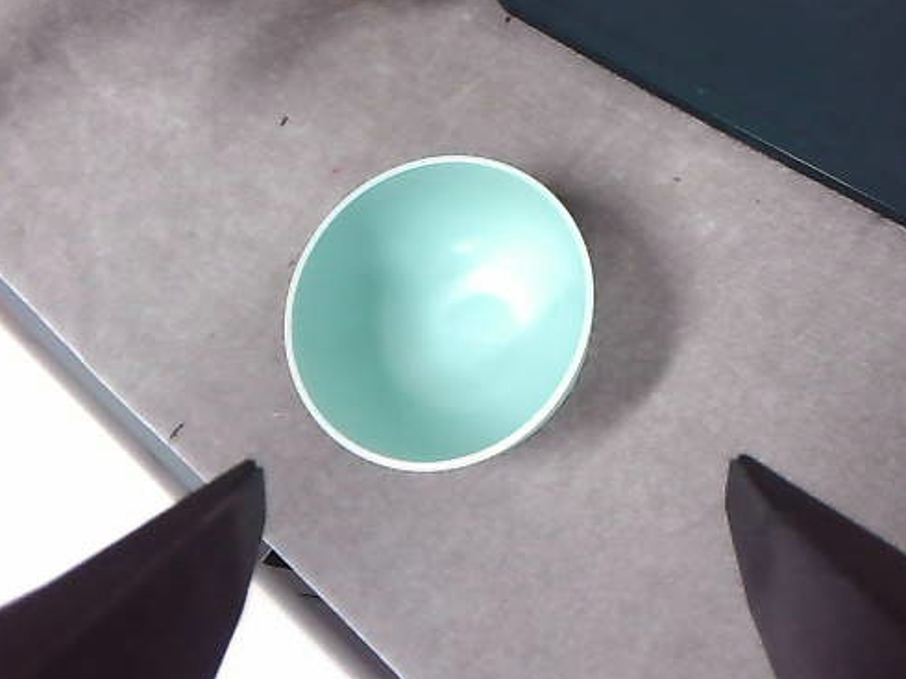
Question: Is the dark tray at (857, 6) to the gripper's left or to its right? Use a full sentence.
Answer: From the hand's current position, the dark tray is to the right.

Question: in gripper frame, up/down to the dark tray? Use a full sentence.
Answer: In the end effector frame, the vertical misalignment between the approach axis and the dark tray is 5.4 cm up.

Question: how far do the fingers have to go forward to get to the mint green bowl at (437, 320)
Use a full sentence.
Answer: To be level with the mint green bowl, the gripper must still advance 22.5 cm.

Question: What forward advance puts the fingertips level with the dark tray? Use a full sentence.
Answer: The forward offset of the dark tray from the gripper's fingertips along the tool axis is 26.6 cm.

Question: hand lined up w/ the mint green bowl to within 5 cm? True or false?
Answer: False.

